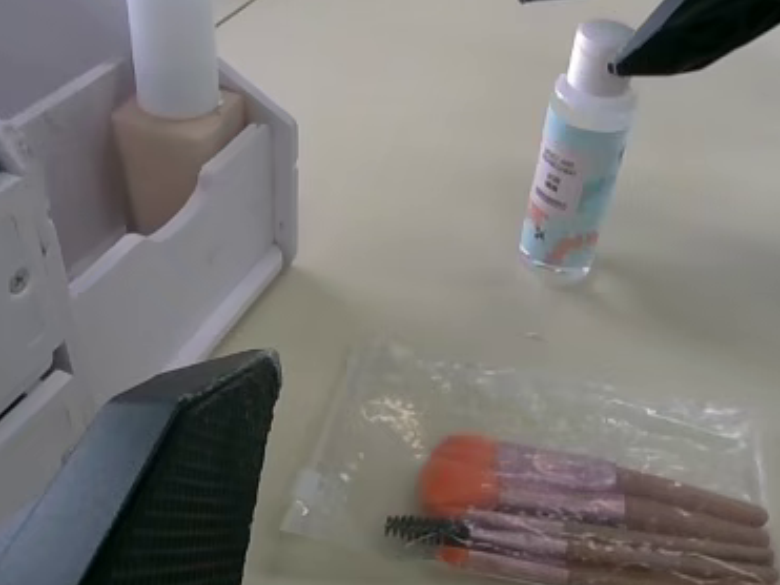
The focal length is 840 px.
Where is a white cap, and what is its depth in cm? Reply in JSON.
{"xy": [171, 17], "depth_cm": 24.0}
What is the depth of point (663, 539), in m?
0.251
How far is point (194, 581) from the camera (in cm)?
7.5
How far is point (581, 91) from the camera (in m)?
0.295
